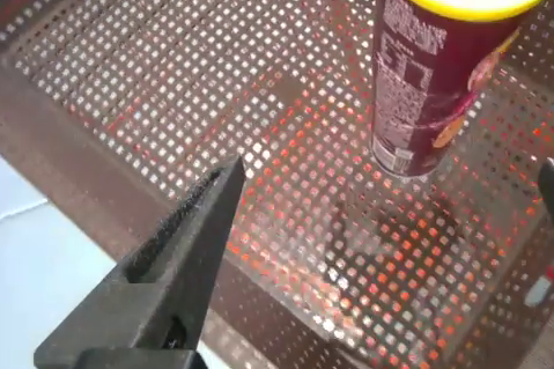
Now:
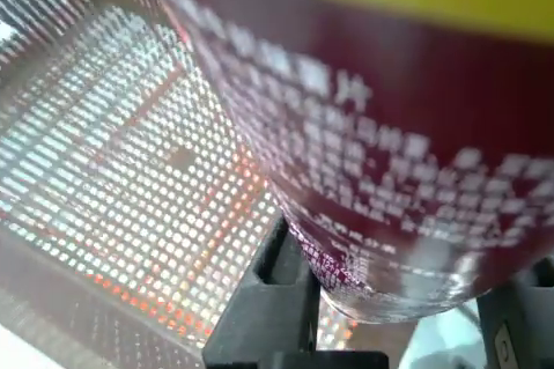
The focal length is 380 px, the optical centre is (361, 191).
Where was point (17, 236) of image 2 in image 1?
[106, 145]
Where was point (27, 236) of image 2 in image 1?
[117, 148]
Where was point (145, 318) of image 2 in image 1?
[241, 264]
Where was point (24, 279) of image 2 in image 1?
[123, 202]
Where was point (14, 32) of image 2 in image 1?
out of view
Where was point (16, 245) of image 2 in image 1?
[109, 159]
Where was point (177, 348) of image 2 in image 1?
[274, 304]
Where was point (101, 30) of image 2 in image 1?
out of view
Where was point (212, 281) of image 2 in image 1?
[316, 237]
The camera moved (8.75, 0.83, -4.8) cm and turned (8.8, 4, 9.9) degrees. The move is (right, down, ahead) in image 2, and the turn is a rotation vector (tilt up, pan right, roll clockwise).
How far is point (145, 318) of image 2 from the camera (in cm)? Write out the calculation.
Match in image 1: (241, 264)
Lens distortion: small
Corrected for the turn = (241, 264) rotated by (-8.8, -4, -9.9) degrees = (225, 353)
Disparity in x = 225 - 145 = 80 px
Pixels from centre = 225 - 361 = -136 px
Depth = (focal length · move right - pixels from centre · move ahead) / disparity = (380 · 8.75 - (-136) · (-4.8)) / 80 = (3325 - 652.8) / 80 = 2672.2 / 80 = 33.4 cm
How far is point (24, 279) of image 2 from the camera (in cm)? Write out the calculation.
Match in image 1: (123, 202)
Lens distortion: small
Corrected for the turn = (123, 202) rotated by (-8.8, -4, -9.9) degrees = (89, 310)
Disparity in x = 89 - 24 = 65 px
Pixels from centre = 89 - 361 = -272 px
Depth = (focal length · move right - pixels from centre · move ahead) / disparity = (380 · 8.75 - (-272) · (-4.8)) / 65 = (3325 - 1305.6) / 65 = 2019.4 / 65 = 31.1 cm
